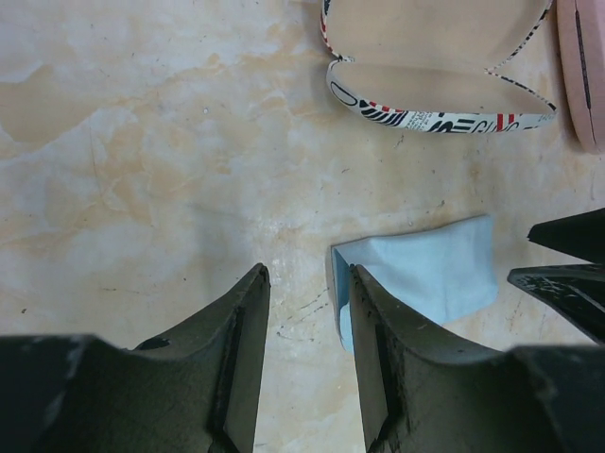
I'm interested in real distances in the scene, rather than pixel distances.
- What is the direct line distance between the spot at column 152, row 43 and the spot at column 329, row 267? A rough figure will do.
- 14 centimetres
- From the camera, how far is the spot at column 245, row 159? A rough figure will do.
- 19 centimetres
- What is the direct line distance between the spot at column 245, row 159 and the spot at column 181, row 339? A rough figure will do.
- 13 centimetres
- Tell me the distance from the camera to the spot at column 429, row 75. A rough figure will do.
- 24 centimetres
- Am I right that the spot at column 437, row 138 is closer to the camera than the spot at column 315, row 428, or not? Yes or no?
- No
